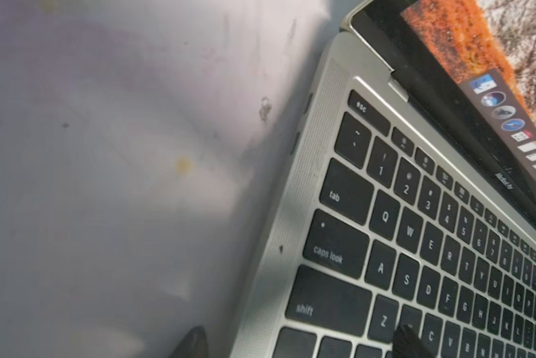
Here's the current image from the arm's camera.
[request] Please estimate how far the laptop at (x=530, y=119) lies ahead of the gripper tips along its pointing axis. Measure in cm.
[reply] 7.5 cm ahead.
[request] If I want the fingers aimed exactly at the laptop at (x=530, y=119), how do I shift them without going forward in cm?
[reply] 10.7 cm right and 3.5 cm up in the end effector's frame.
